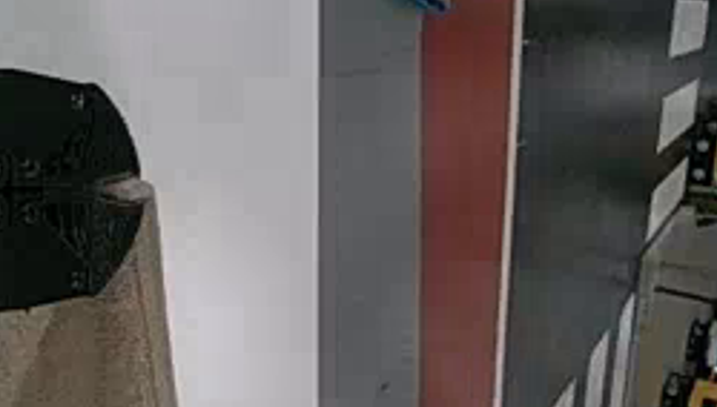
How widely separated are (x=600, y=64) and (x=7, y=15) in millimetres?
4307

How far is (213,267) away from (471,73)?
2263 mm

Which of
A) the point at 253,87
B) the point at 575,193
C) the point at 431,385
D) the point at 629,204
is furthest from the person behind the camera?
the point at 629,204

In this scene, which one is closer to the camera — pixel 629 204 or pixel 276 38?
pixel 276 38

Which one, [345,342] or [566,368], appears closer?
[345,342]

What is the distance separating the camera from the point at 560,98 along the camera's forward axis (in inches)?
142.48

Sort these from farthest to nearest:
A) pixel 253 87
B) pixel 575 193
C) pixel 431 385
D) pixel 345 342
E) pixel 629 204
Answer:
pixel 629 204, pixel 575 193, pixel 431 385, pixel 345 342, pixel 253 87

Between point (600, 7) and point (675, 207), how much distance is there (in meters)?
4.48

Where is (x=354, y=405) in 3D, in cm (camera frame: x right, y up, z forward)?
(-1.8, -74.8, 231.3)

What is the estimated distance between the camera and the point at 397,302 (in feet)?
8.00

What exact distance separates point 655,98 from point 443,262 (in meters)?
4.04

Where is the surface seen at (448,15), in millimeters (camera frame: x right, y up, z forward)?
(350, 733, 2410)

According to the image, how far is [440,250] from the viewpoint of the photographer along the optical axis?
8.783 ft

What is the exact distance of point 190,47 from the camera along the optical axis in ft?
1.61

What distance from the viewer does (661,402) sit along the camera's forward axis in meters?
8.55

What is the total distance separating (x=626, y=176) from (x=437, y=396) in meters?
3.28

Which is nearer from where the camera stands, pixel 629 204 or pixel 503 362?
pixel 503 362

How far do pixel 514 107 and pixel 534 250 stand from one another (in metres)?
0.99

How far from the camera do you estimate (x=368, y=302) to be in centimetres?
226.6

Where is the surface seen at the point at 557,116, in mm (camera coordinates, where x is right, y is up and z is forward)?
(1162, 512, 3636)

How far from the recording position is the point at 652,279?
21.700ft

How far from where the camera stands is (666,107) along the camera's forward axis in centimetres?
621.9

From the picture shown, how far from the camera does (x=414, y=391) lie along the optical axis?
269.0 cm
